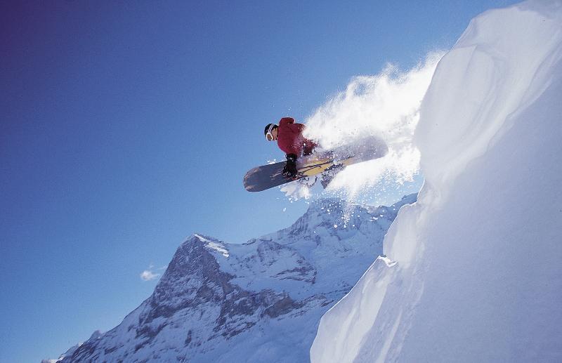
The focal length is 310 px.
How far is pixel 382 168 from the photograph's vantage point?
1035 centimetres

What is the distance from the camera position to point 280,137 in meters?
9.23

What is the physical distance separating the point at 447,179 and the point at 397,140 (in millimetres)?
6219

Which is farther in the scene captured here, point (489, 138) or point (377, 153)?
point (377, 153)

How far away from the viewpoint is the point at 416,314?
8.20ft

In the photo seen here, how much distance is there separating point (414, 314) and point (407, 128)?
263 inches

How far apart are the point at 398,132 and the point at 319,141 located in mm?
2496

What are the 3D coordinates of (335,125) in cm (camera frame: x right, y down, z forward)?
(174, -179, 1003)

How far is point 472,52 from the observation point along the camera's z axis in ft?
9.56

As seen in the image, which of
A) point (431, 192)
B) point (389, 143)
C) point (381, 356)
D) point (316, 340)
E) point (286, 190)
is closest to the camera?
point (381, 356)

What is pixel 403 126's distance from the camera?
8414mm

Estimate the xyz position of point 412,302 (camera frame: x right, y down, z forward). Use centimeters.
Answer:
(110, 102, 264)

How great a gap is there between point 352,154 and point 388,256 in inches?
273

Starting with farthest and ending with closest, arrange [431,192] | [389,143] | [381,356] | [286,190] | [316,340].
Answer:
1. [286,190]
2. [389,143]
3. [316,340]
4. [431,192]
5. [381,356]

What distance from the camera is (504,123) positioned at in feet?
8.36

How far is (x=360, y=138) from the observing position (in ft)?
33.3

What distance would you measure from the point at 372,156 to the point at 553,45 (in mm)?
7806

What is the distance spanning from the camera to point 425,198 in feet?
11.2

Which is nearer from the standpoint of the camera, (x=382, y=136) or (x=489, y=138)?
(x=489, y=138)

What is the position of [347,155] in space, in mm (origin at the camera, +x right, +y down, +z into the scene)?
(2221, -870, 10523)

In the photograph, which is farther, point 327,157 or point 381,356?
point 327,157

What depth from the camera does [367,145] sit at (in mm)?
10102

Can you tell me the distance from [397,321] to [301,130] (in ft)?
23.2
